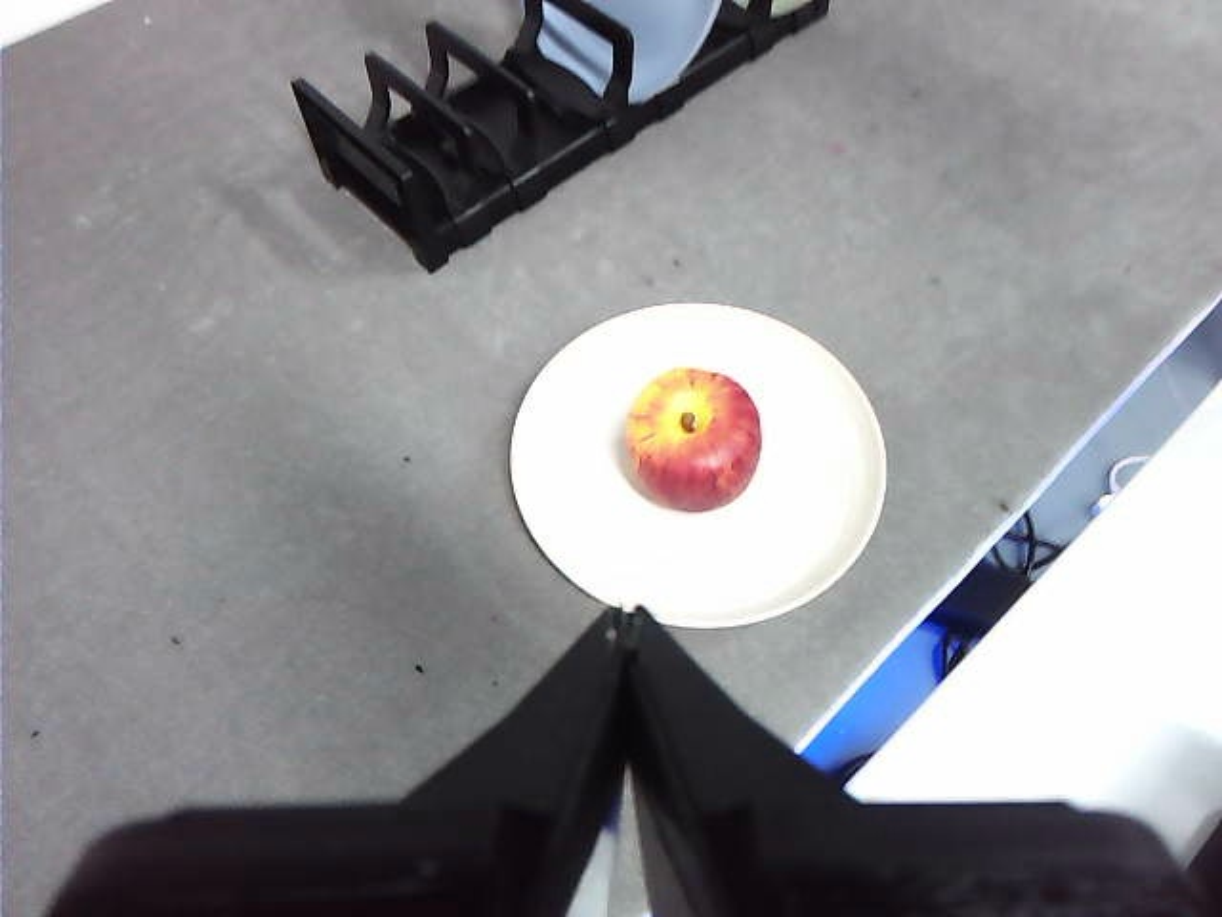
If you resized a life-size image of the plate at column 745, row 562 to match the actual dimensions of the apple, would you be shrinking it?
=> Yes
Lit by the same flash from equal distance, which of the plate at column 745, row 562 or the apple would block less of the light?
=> The apple
